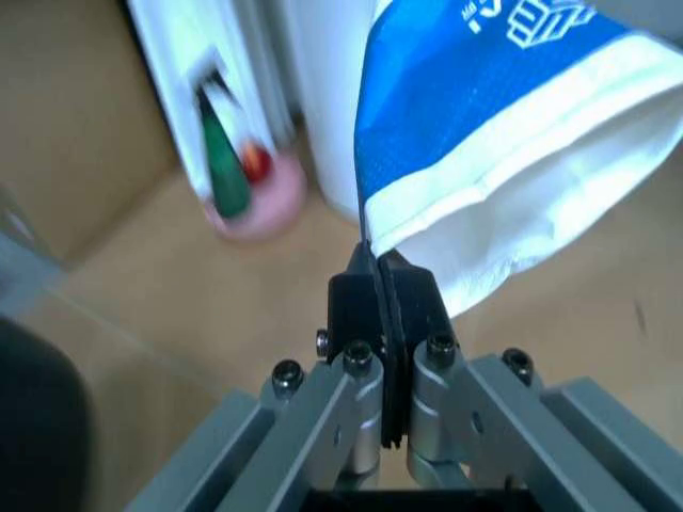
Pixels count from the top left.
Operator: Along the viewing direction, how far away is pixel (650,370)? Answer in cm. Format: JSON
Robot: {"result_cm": 39.4}
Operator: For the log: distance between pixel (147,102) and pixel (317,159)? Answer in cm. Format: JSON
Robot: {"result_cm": 45.7}
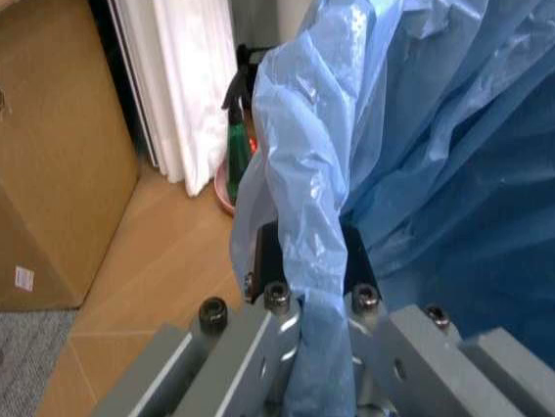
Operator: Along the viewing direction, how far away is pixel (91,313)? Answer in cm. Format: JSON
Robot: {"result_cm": 59.8}
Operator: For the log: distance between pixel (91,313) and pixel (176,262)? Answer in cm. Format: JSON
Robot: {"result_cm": 16.9}
